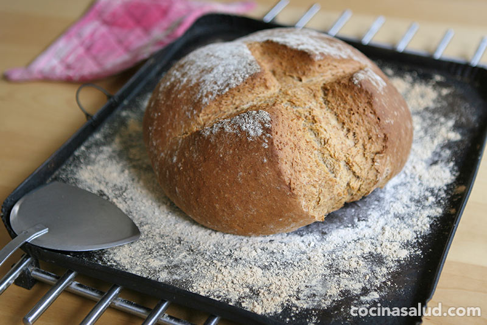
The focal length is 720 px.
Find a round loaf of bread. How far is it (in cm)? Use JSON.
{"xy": [274, 130], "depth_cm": 56.6}
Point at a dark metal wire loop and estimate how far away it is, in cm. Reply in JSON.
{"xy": [95, 87], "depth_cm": 72.8}
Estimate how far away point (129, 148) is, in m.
0.69
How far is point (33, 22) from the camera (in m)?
0.90
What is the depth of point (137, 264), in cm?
57.8
